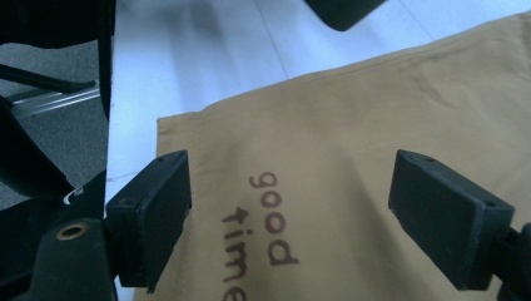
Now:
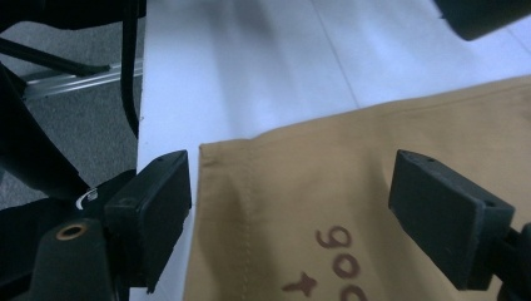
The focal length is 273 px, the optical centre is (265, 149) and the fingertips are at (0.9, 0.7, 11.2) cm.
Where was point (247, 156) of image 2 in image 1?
[195, 124]
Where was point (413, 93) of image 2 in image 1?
[328, 66]
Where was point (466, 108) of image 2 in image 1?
[366, 75]
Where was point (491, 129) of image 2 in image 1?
[387, 90]
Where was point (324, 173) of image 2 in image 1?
[256, 133]
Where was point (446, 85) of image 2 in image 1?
[354, 58]
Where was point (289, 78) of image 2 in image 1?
[232, 62]
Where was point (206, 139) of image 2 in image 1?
[162, 115]
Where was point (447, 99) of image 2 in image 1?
[350, 69]
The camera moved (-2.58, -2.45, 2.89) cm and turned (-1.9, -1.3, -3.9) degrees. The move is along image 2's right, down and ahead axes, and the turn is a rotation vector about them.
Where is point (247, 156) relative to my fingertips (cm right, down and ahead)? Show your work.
In image 1: (195, 124)
Lens distortion: small
Corrected for the turn = (195, 124) rotated by (1.9, 1.3, 3.9) degrees = (203, 111)
Disparity in y = 111 − 156 = -45 px
Pixels from centre = 111 − 149 = -38 px
Depth = (focal length × move down − pixels from centre × move ahead) ÷ disparity = (273 × (-2.45) − (-38) × 2.89) ÷ (-45) = (-668.85 − (-109.82)) ÷ (-45) = -559.03 ÷ (-45) = 12.4 cm
Right of the camera = (x − centre x) × depth ÷ focal length = (247 − 265) × 12.4 ÷ 273 = -0.8 cm
Down from the camera = (y − centre y) × depth ÷ focal length = (156 − 149) × 12.4 ÷ 273 = 0.3 cm
Offset = (right, down, depth) − fingertips = (-0.8, 0.3, 12.4) − (0.9, 0.7, 11.2) = (-1.7, -0.4, 1.2) cm
Would the fingertips close on that exact spot? maybe
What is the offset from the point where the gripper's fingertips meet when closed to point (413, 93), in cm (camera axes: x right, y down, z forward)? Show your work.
In image 1: (328, 66)
Lens distortion: small
Corrected for the turn = (328, 66) rotated by (1.9, 1.3, 3.9) degrees = (341, 60)
Disparity in x = 341 − 413 = -72 px
Pixels from centre = 341 − 265 = 76 px
Depth = (focal length × move right − pixels from centre × move ahead) ÷ disparity = (273 × (-2.58) − 76 × 2.89) ÷ (-72) = (-704.34 − 219.64) ÷ (-72) = -923.98 ÷ (-72) = 12.8 cm
Right of the camera = (x − centre x) × depth ÷ focal length = (413 − 265) × 12.8 ÷ 273 = 6.9 cm
Down from the camera = (y − centre y) × depth ÷ focal length = (93 − 149) × 12.8 ÷ 273 = -2.6 cm
Offset = (right, down, depth) − fingertips = (6.9, -2.6, 12.8) − (0.9, 0.7, 11.2) = (6.0, -3.3, 1.6) cm
Would the fingertips close on that exact spot? no
